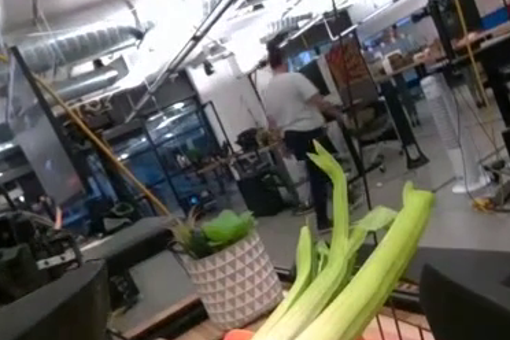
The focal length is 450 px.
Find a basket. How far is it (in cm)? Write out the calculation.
Location: (235, 278)
Edges: (200, 298), (270, 263)
Apparent span = √((270 − 200)² + (298 − 263)²) = 78 px
Actual span ≈ 12.3 cm
Distance from the camera = focal length × actual span / apparent span = 450 × 12.3 / 78 = 71.0 cm
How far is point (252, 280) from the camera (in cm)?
68.0
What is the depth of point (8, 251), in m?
0.516
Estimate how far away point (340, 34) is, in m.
5.179
